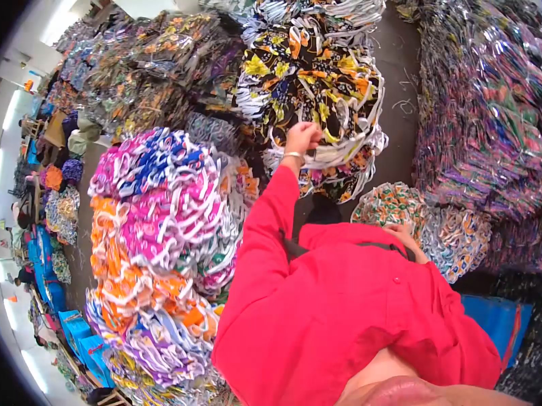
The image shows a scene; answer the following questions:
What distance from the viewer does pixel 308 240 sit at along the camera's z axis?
0.462 meters

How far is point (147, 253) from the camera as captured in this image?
46.0 centimetres

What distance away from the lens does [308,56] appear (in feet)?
1.807

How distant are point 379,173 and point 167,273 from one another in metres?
1.232

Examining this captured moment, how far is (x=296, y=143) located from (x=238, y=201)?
40.1cm

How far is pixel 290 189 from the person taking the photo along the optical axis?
1.363 feet

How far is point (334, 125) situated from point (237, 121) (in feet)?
1.751

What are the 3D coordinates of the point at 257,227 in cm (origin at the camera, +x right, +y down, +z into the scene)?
(-2.4, 4.2, 36.8)

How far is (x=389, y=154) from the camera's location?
3.775ft

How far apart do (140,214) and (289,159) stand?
0.418m

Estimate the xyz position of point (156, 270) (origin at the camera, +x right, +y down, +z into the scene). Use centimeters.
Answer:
(-31.6, 18.4, 48.7)

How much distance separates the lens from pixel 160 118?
77.3 centimetres

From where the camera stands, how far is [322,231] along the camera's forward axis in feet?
1.581

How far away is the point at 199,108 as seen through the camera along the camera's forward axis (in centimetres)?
92.3

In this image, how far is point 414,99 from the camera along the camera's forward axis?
1.073 meters

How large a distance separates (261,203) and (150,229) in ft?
0.986

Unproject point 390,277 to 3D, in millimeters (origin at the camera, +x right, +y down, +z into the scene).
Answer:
(151, 98, 225)
